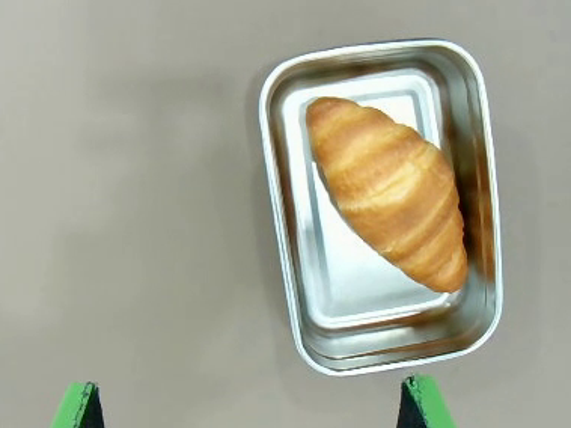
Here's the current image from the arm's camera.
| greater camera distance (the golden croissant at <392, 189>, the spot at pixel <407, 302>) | The spot at pixel <407, 302>. |
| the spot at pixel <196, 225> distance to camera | 35 cm. |
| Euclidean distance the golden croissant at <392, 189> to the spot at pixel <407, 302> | 10 cm. |
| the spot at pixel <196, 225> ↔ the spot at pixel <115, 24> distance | 14 cm. |
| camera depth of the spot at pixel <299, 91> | 33 cm. |
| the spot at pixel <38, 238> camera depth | 35 cm. |
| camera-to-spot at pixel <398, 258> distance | 32 cm. |
